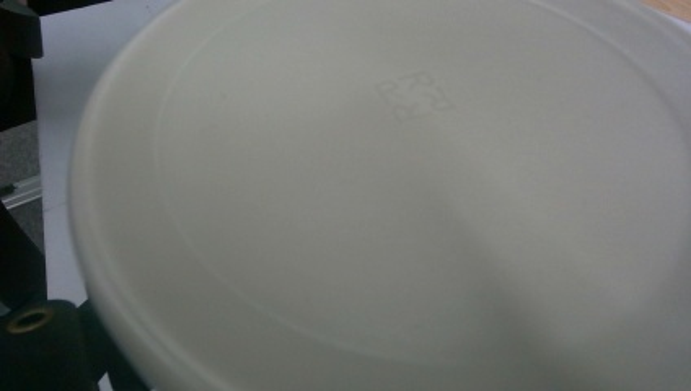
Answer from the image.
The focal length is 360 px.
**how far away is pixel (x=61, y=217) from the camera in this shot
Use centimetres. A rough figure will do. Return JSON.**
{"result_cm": 21}

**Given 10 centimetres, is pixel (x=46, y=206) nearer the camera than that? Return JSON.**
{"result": false}

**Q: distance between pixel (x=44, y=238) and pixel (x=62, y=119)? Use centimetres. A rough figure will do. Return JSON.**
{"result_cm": 11}

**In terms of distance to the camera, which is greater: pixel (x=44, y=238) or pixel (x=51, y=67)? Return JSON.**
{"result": "pixel (x=51, y=67)"}

